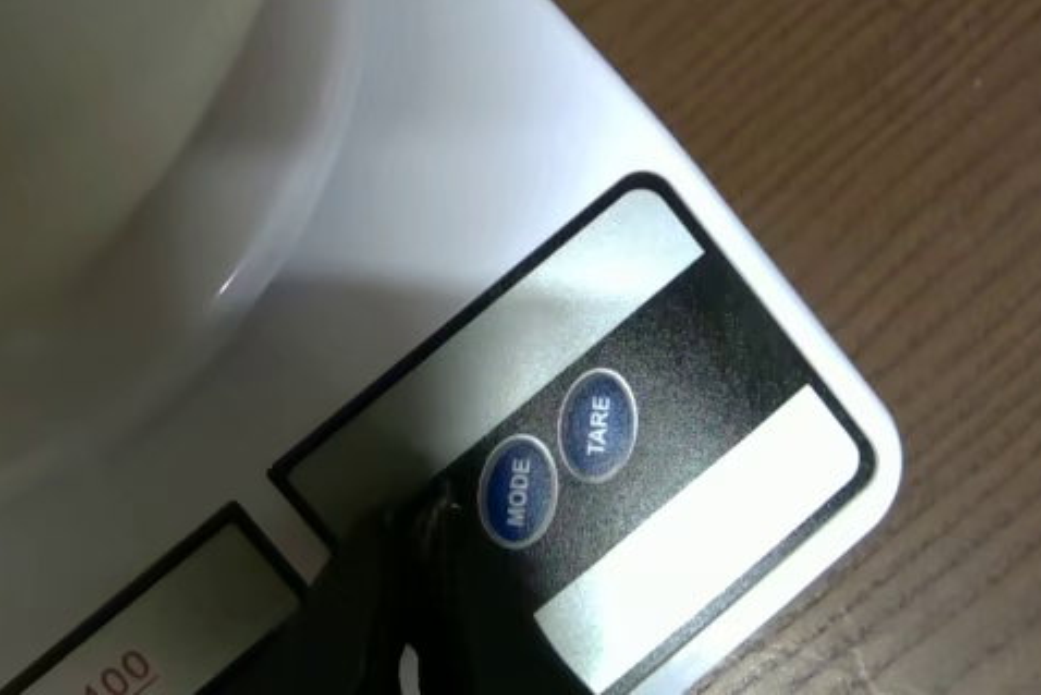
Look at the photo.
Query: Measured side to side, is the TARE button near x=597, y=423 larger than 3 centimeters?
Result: no
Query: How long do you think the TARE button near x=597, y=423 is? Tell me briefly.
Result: Maybe 1.5 centimeters.
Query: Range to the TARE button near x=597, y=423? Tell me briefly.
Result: Approximately 9.6 centimeters.
